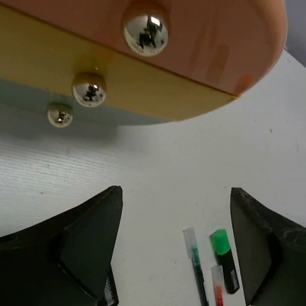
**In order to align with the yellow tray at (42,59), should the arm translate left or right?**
left

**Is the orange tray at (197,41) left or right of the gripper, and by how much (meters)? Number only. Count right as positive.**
0.012

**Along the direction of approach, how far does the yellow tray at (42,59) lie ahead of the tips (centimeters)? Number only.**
6.3

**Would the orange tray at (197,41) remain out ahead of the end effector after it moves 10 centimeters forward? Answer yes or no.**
no

